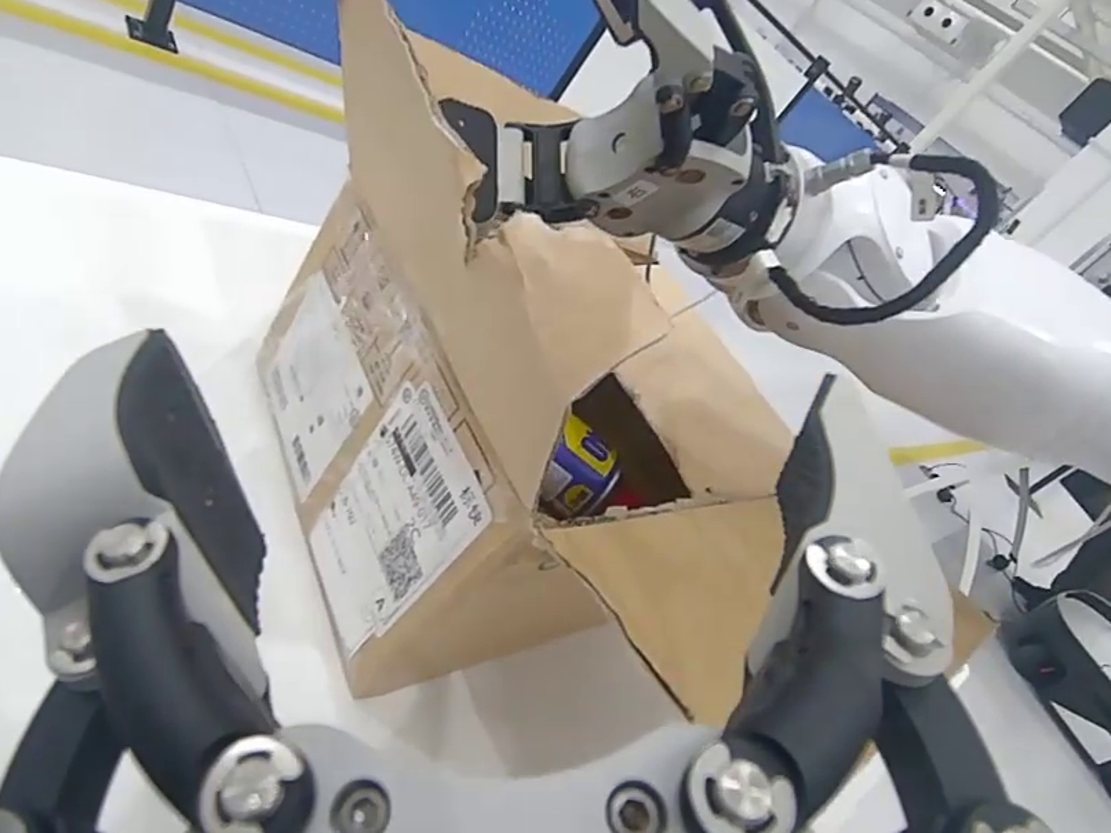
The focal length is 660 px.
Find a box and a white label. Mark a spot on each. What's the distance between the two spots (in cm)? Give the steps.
Box: pixel (425, 357), depth ≈ 30.3 cm
White label: pixel (407, 509), depth ≈ 30.2 cm
Difference in the image plane ≈ 7.0 cm
Depth difference = 30.3 - 30.2 = 0.1 cm
Distance = √(difference in the image plane² + depth difference²) = √(7.0² + 0.1²) = 7.0 cm
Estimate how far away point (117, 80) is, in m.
1.753
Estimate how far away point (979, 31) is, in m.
5.293
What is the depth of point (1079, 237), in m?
4.863
